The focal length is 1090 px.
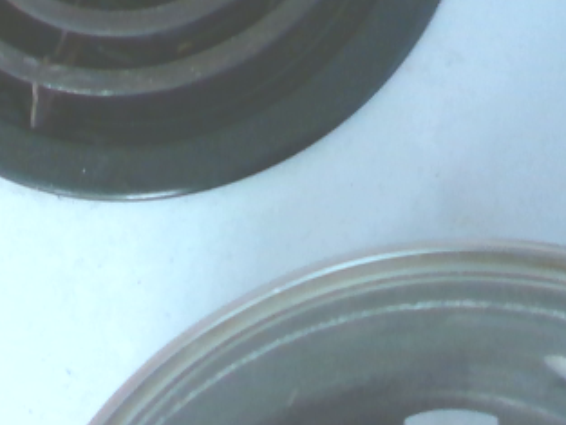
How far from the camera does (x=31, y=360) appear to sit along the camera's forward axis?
0.298 m

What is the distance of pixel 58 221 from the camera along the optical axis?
306mm

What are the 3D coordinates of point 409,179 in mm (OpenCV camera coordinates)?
(34, -9, 302)

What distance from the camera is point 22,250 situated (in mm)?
305

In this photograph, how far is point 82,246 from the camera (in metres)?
0.306

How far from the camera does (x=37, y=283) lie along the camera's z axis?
1.004 feet

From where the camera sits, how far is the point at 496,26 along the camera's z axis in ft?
1.010

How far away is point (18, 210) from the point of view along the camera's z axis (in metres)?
0.308

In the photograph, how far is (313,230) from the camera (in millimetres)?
303

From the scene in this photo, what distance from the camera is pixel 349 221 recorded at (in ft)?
0.994
